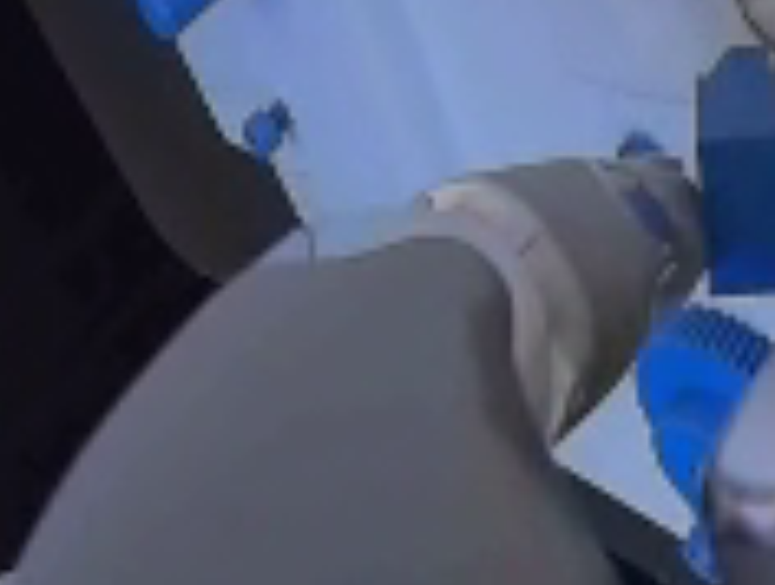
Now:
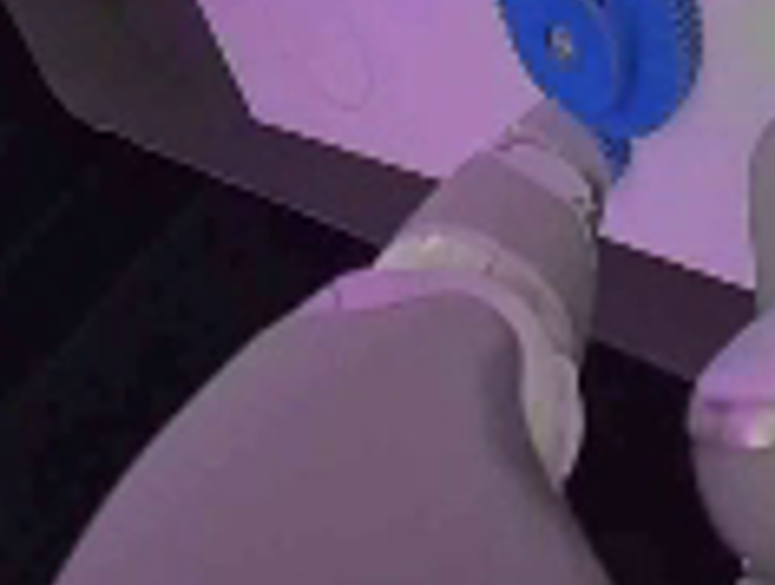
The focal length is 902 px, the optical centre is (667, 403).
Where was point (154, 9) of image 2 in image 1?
[264, 224]
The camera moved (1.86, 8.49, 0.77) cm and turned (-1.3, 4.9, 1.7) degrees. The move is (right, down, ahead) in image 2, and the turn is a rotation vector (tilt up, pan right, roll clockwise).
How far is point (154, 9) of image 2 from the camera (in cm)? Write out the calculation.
Match in image 1: (264, 224)
Lens distortion: too large to triangulate
Depth: about 39.6 cm
